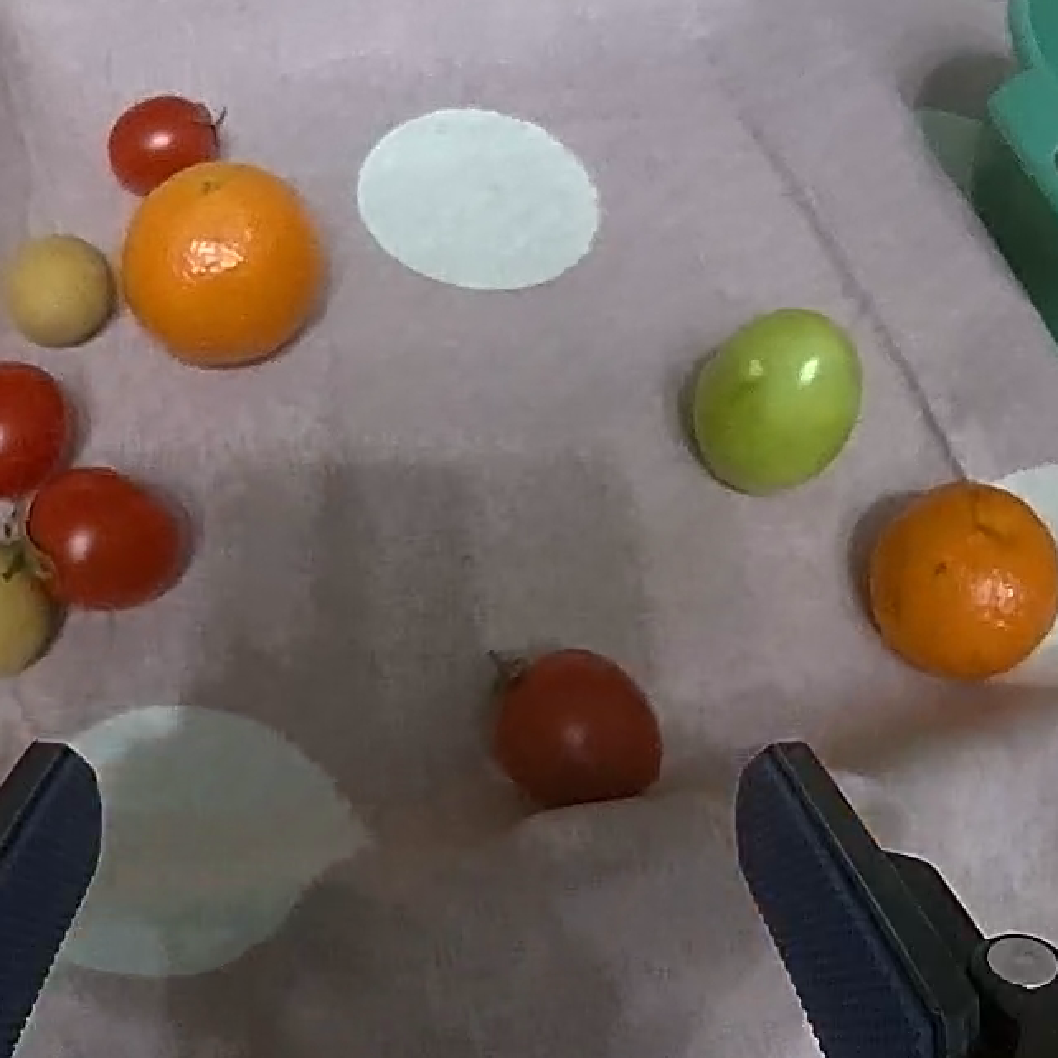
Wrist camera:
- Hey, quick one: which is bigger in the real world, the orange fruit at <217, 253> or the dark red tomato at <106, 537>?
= orange fruit
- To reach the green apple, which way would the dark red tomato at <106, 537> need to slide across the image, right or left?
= right
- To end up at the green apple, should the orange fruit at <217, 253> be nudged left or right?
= right
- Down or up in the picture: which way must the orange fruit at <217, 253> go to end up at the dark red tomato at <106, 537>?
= down
